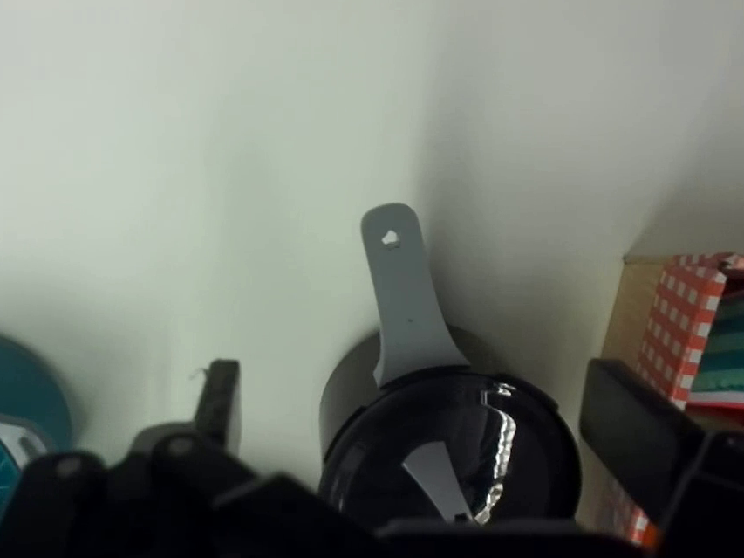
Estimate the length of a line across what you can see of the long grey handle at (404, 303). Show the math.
Physical size ≈ 7.5 cm
Edges: (380, 206), (421, 370)
Apparent size = √((421 - 380)² + (370 - 206)²) = 169 px
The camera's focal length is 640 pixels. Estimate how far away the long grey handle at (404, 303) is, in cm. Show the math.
Depth = focal length · physical size / apparent size = 640 · 7.5 / 169 = 28.4 cm
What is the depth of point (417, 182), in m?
0.32
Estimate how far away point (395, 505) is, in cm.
28.2
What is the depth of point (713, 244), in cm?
33.3
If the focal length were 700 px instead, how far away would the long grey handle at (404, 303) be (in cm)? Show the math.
Depth = focal length · physical size / apparent size = 700 · 7.5 / 169 = 31.1 cm
